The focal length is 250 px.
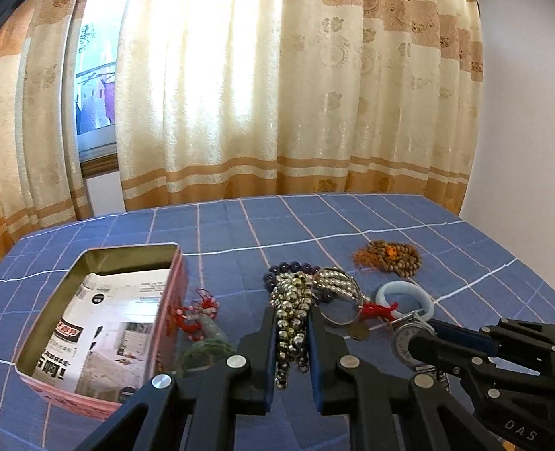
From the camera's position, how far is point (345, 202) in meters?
0.538

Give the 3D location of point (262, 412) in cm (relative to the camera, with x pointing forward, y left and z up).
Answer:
(6.0, 0.6, -5.8)

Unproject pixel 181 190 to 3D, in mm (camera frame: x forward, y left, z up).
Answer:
(750, 312, 119)

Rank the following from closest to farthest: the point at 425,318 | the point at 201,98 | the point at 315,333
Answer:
the point at 315,333, the point at 425,318, the point at 201,98

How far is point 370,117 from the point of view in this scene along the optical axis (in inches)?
36.35

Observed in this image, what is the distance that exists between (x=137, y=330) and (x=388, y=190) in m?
1.164

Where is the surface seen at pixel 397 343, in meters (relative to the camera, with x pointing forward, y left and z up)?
(0.139, -0.082, -0.079)

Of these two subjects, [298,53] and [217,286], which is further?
[298,53]

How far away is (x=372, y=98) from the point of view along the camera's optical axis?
34.66 inches

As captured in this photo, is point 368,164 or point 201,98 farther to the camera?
point 368,164

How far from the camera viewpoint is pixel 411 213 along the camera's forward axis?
1.671 ft

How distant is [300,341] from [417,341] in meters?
0.085

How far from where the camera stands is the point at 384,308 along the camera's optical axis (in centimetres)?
22.1

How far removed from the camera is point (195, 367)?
176mm

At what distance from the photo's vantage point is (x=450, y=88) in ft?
2.963

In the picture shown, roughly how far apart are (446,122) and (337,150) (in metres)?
0.731

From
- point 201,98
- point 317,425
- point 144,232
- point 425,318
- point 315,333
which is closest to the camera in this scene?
point 315,333

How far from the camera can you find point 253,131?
2.720 feet

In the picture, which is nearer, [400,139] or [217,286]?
[217,286]

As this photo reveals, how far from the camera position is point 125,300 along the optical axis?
0.785 ft

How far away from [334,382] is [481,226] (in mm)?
1777

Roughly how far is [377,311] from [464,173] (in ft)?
5.171

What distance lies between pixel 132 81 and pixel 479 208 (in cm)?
193.9
